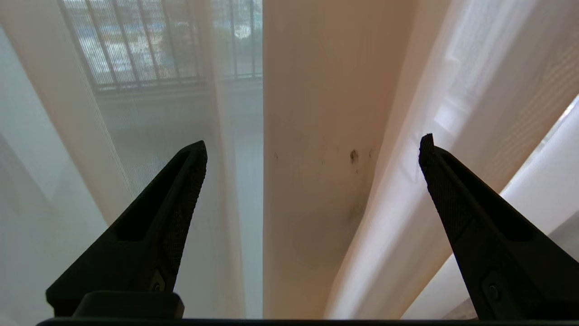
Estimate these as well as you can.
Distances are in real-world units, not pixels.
* **direct distance the point at (x=406, y=285)–the point at (x=531, y=194):** 36.1 centimetres
* **direct distance the point at (x=524, y=205)–the point at (x=536, y=208):** 1.8 centimetres
* **farther from camera (the point at (x=524, y=205) vs the point at (x=406, y=285)):** the point at (x=524, y=205)
* **range to the point at (x=531, y=194):** 55.7 centimetres
* **the point at (x=536, y=208) depth estimate:** 55.6 centimetres
